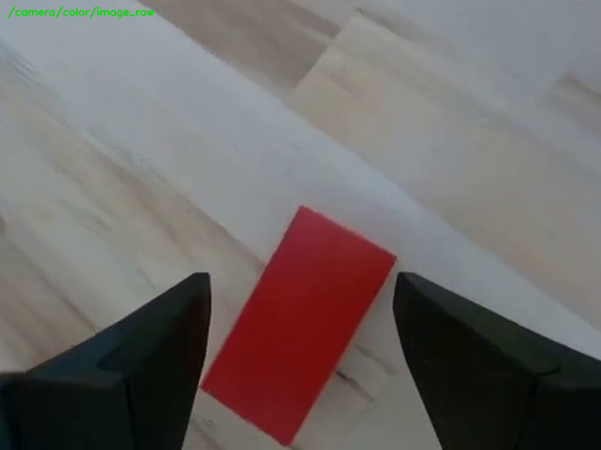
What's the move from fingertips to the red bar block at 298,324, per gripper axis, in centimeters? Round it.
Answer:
left by 0; down by 1; forward by 0
